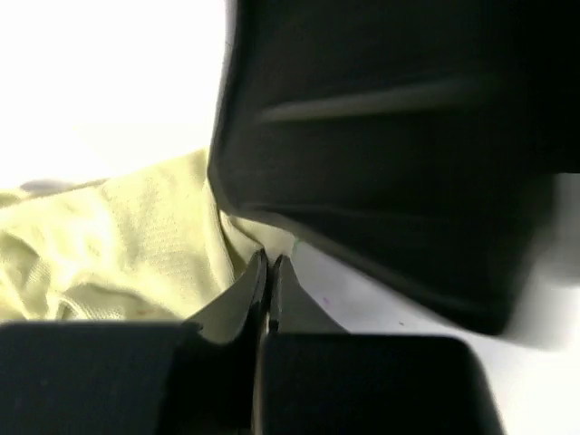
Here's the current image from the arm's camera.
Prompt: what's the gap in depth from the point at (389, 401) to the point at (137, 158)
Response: Roughly 12.4 cm

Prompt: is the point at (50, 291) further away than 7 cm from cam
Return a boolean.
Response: True

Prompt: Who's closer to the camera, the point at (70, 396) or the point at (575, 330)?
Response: The point at (70, 396)

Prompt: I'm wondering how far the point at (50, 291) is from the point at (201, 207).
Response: Roughly 7.8 cm

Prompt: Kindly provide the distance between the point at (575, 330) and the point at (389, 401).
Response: Roughly 19.2 cm

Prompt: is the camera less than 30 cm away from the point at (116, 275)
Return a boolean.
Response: True

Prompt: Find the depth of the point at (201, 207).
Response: Roughly 15.1 cm

